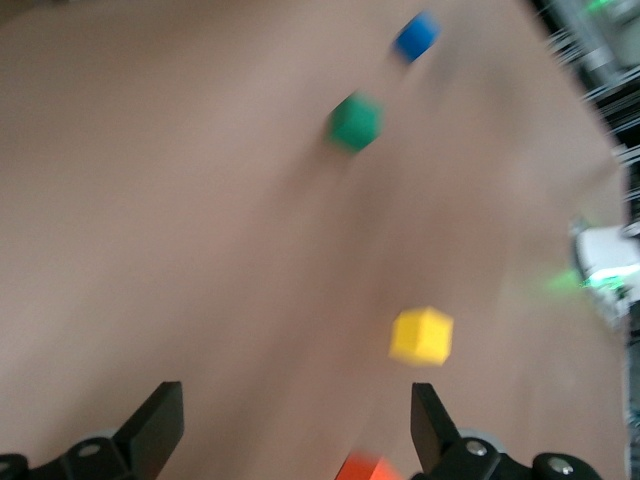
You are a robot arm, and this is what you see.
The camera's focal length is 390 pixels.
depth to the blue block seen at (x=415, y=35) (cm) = 67
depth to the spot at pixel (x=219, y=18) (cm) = 47
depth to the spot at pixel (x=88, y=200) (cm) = 33
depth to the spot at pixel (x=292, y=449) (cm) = 38
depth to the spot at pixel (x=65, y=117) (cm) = 34
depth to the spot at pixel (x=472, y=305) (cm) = 61
